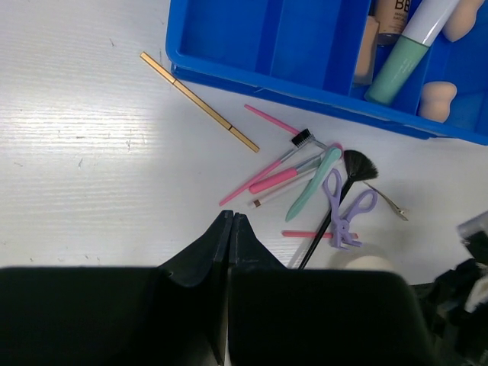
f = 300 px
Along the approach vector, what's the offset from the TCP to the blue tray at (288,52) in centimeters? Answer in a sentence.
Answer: The along-axis distance from the fingertips to the blue tray works out to 23.7 cm.
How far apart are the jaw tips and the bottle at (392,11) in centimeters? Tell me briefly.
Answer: Distance from the fingertips to the bottle at (392,11): 30.3 cm.
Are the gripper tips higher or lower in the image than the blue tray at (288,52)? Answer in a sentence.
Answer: The gripper tips are lower in the image.
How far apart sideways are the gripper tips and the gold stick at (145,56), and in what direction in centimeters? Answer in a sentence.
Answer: In the left-right direction, the gold stick is displaced from the claw by 9.3 cm left.
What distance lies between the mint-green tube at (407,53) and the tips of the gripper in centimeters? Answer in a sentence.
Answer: Distance from the claw tips to the mint-green tube at (407,53) is estimated at 28.1 cm.
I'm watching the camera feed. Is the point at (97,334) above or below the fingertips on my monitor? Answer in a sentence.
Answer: The point at (97,334) appears below the fingertips in the picture.
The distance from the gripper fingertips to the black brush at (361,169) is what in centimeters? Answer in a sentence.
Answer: Distance from the claw tips to the black brush at (361,169) is estimated at 27.4 cm.
